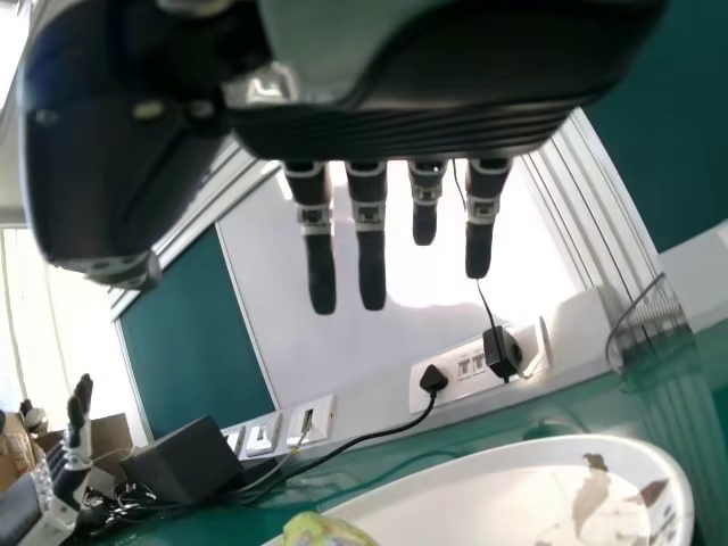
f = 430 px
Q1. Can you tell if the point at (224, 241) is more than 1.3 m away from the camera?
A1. No.

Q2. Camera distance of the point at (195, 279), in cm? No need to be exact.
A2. 99 cm.

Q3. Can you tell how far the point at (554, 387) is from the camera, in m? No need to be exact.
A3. 0.50 m.

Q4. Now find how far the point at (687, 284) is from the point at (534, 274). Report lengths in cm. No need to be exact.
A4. 22 cm.

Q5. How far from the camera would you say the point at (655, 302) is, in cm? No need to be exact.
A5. 51 cm.

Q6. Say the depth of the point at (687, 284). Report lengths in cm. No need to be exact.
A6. 45 cm.

